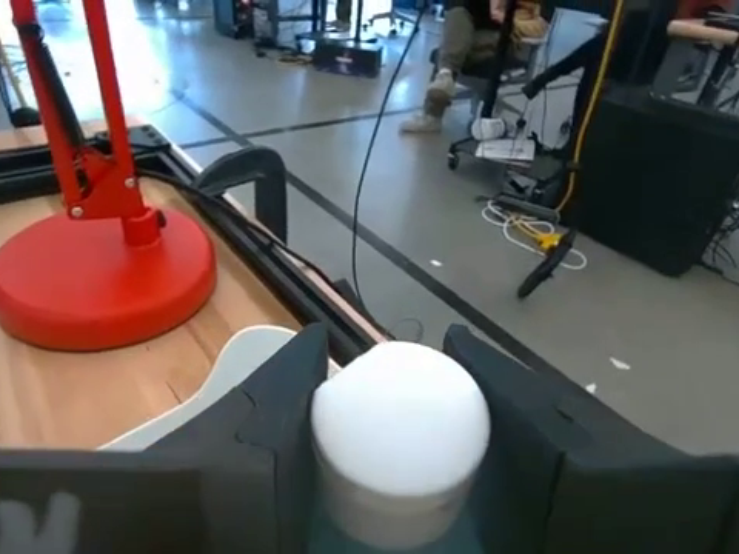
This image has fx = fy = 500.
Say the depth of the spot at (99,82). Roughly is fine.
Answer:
That's 0.28 m.
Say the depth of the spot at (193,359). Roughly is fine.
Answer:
That's 0.30 m.
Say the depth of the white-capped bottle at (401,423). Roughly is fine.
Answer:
That's 0.08 m.
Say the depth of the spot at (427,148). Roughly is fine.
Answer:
That's 2.94 m.
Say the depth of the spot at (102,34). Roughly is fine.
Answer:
That's 0.27 m.
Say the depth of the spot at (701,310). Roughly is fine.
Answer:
That's 1.88 m.
